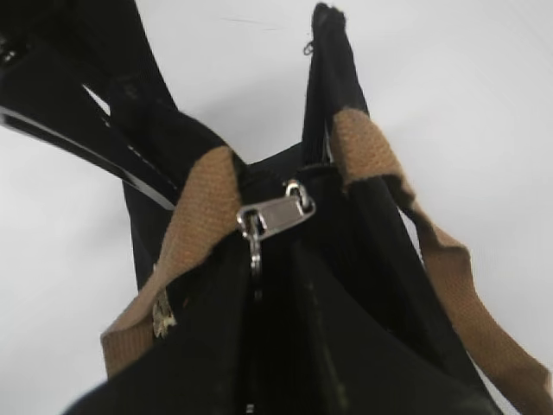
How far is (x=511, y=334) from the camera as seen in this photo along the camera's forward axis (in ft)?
0.891

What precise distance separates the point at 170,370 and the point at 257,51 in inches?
12.15

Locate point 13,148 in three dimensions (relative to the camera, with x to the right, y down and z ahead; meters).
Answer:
(-0.195, -0.032, 0.315)

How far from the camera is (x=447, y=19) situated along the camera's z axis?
34.9cm

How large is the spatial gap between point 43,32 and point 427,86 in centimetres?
27.6

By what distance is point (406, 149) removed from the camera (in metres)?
0.314

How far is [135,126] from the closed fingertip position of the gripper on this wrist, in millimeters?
66

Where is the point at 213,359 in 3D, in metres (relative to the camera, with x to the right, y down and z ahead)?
(-0.010, 0.027, 0.068)

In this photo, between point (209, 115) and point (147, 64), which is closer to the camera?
point (147, 64)

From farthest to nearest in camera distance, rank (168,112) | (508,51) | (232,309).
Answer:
1. (508,51)
2. (168,112)
3. (232,309)

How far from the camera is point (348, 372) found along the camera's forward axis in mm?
64

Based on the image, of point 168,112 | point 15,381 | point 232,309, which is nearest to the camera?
point 232,309

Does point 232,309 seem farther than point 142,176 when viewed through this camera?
No

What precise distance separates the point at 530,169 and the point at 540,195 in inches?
0.79

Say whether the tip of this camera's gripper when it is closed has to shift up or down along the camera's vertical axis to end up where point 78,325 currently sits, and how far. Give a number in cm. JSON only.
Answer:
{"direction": "down", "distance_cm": 6.1}

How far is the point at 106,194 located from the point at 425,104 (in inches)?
9.66

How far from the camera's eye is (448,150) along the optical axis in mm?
313

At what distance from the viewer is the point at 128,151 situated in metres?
0.140

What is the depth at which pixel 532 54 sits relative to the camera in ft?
1.108

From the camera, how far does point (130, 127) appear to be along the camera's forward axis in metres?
0.137

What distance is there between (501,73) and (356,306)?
0.314 meters

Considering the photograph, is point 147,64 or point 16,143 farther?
point 16,143

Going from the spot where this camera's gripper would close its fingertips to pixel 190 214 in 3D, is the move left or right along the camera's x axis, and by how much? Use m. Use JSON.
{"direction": "left", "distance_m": 0.022}

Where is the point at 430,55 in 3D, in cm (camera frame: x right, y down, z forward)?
(12.1, -10.8, 33.8)

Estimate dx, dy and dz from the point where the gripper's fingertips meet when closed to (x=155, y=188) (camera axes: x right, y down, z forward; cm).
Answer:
(-4.0, -2.7, 2.2)

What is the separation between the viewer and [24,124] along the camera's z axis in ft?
0.454

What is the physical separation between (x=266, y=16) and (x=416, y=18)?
0.401 ft
